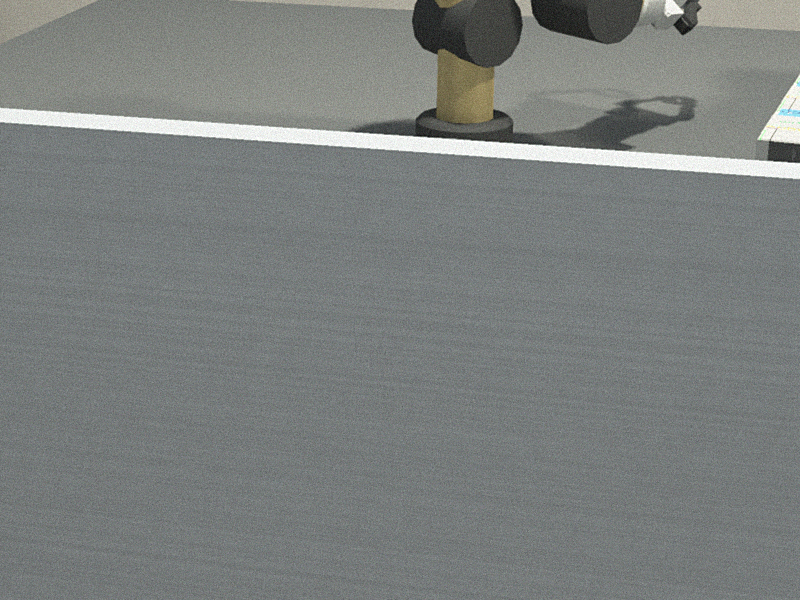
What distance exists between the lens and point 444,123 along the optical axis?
162.9 centimetres

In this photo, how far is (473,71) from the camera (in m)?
1.615

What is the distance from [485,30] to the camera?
1.590 metres

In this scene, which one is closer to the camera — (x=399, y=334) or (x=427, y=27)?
(x=399, y=334)

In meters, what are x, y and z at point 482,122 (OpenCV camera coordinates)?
(0.079, -0.170, 1.635)

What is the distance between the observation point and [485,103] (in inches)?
64.25

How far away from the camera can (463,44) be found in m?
1.583

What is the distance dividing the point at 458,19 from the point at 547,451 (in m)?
0.997

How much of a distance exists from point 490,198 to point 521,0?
363.4cm

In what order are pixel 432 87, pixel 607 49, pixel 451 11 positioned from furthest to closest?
pixel 607 49, pixel 432 87, pixel 451 11

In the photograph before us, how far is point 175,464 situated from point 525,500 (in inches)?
5.50

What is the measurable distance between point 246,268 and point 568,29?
102.1cm

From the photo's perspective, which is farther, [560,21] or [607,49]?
[607,49]

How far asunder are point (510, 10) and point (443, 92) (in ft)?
0.330

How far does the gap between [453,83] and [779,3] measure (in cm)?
267.4

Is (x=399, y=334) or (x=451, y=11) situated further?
(x=451, y=11)

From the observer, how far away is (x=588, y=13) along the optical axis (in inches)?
61.71

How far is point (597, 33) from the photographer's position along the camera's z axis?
1582 millimetres

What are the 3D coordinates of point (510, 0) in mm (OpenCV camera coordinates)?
(104, -281, 1599)

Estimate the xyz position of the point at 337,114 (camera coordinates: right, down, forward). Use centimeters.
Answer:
(-6.6, -19.6, 180.2)

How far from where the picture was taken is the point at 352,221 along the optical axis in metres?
0.622

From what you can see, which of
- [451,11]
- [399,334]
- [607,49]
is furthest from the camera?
[607,49]

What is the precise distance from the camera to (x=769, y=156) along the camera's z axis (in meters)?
0.896
